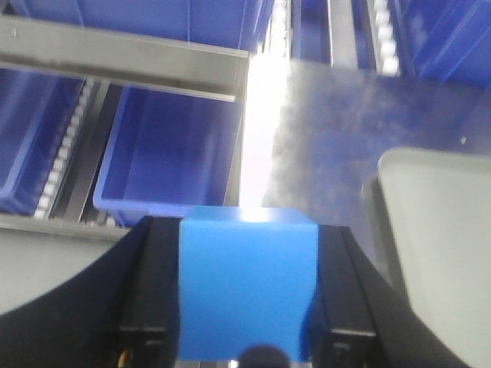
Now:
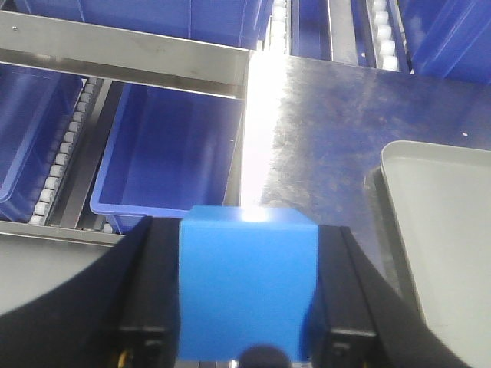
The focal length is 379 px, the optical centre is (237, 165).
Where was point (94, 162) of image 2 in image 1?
[96, 158]
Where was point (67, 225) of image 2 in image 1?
[71, 219]
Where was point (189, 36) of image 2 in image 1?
[188, 38]
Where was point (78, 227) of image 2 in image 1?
[82, 221]
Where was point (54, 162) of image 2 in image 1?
[57, 157]
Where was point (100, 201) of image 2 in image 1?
[102, 196]
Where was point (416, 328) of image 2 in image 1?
on the gripper
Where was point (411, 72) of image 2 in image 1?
[412, 73]
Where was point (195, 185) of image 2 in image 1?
[196, 180]
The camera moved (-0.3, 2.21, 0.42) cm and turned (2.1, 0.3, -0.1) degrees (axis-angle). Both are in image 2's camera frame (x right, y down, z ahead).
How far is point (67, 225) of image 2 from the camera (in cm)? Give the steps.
In image 1: (71, 219)
Lens distortion: small
Without the rotation = (71, 219) rotated by (-2.1, -0.3, 0.1) degrees = (68, 233)
Disparity in y = 233 − 225 = 8 px, too small to triangulate
Estimated depth ≈ 87.5 cm
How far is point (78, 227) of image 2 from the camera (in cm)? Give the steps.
In image 1: (82, 221)
Lens distortion: small
Without the rotation = (82, 221) rotated by (-2.1, -0.3, 0.1) degrees = (79, 235)
Disparity in y = 235 − 227 = 8 px, too small to triangulate
Estimated depth ≈ 87.9 cm
